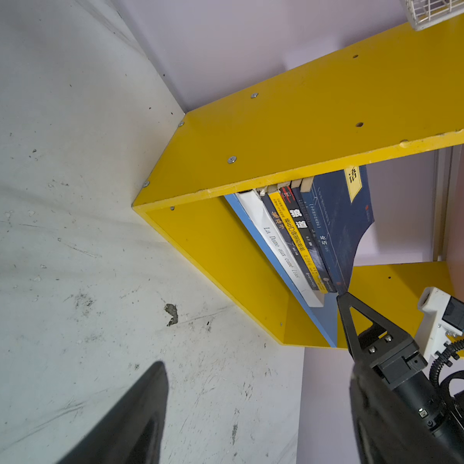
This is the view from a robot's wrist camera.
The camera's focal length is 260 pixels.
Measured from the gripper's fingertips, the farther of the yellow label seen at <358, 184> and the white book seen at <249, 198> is the yellow label.
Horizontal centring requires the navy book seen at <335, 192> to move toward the left.
